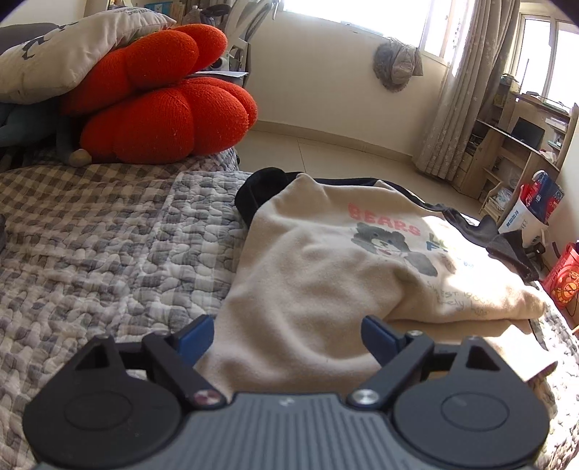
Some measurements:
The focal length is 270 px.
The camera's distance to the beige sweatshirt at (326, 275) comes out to 0.7 ft.
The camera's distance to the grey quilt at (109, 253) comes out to 0.7 ft.
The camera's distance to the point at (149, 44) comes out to 0.9 ft.
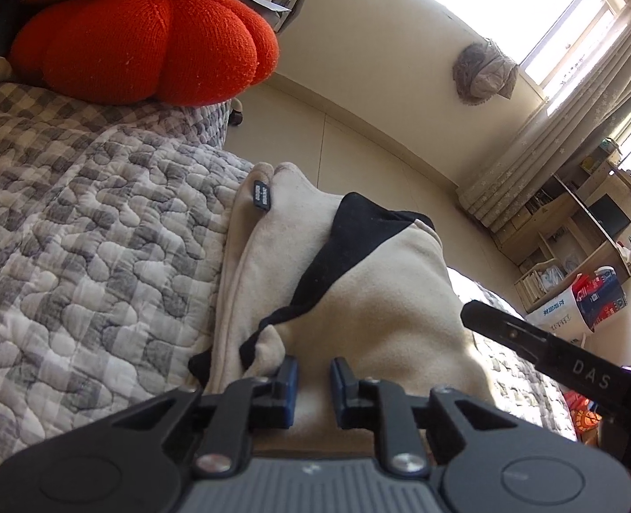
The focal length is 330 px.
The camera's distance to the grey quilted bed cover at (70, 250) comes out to 0.5 ft.
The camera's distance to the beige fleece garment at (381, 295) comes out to 0.6 ft.
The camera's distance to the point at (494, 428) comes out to 0.2 ft.
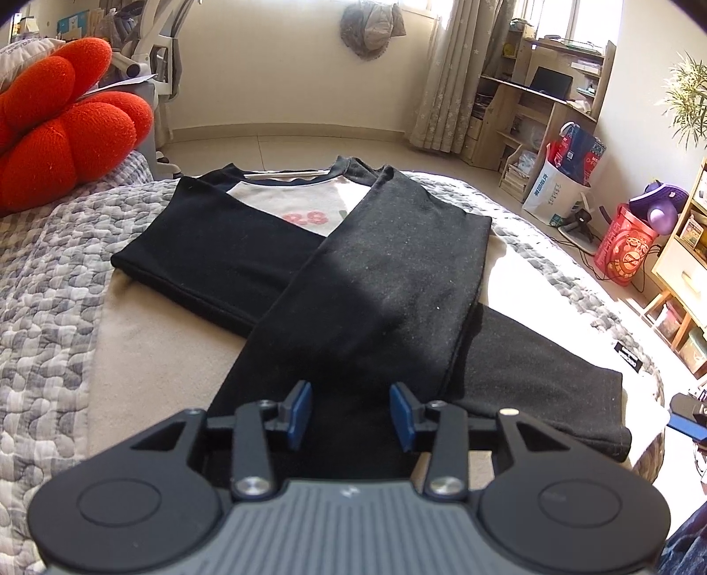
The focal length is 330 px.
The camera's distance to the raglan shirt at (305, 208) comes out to 1.0 ft.
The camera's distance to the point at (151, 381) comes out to 0.5 ft.
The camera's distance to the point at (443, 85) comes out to 5.7 ft.
